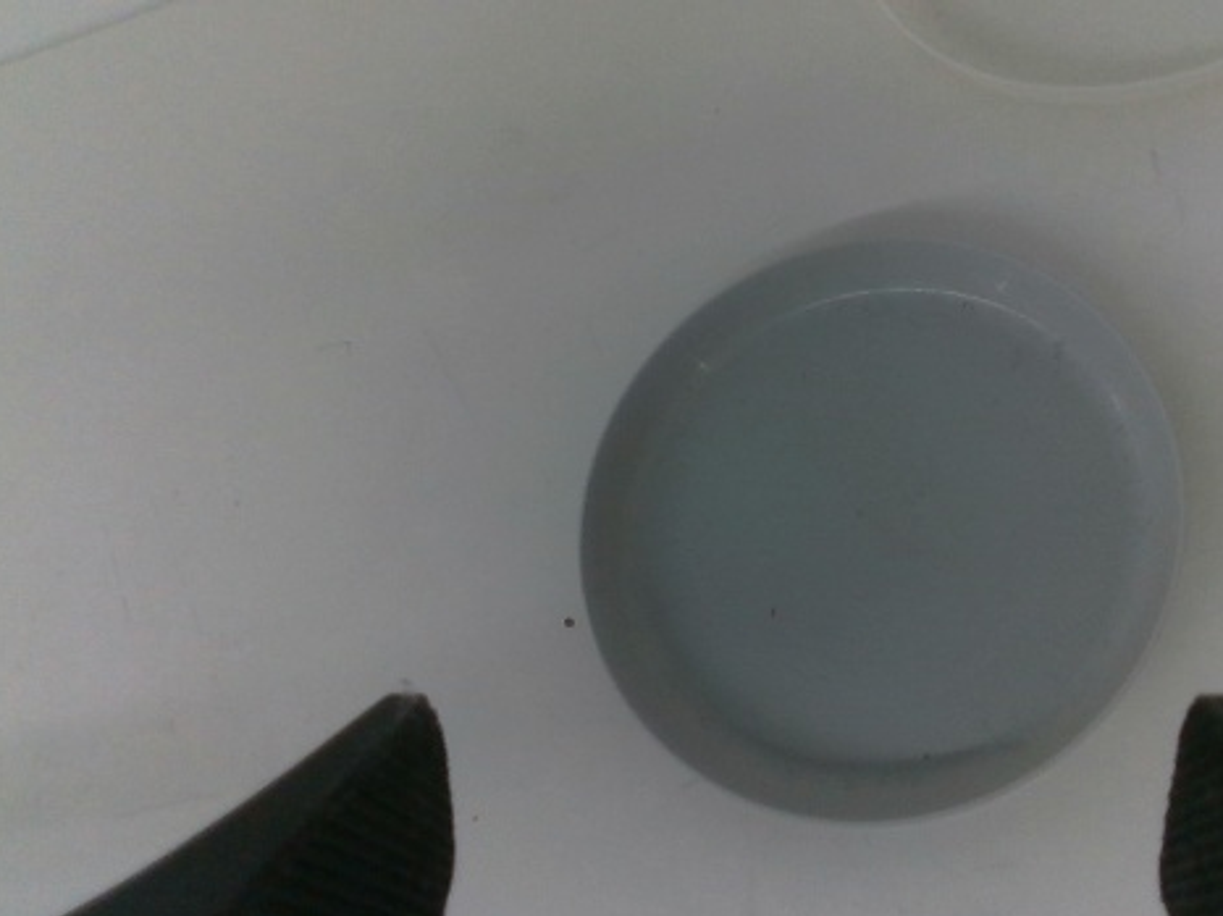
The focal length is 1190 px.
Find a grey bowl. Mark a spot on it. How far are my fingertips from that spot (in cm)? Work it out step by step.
Where the fingertips would meet: pixel (809, 787), depth ≈ 11.9 cm
Grey bowl: pixel (880, 547), depth ≈ 37.7 cm
Forward = object depth − fingertip depth = 37.7 − 11.9 = 25.8 cm
Right of the fingertips ≈ 3.7 cm
Down from the fingertips ≈ -0.7 cm
Distance = √(forward² + right² + down²) = √(25.8² + 3.7² + (-0.7)²) = 26.1 cm
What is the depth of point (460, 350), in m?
0.45
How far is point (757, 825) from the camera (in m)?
0.36
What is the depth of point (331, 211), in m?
0.49
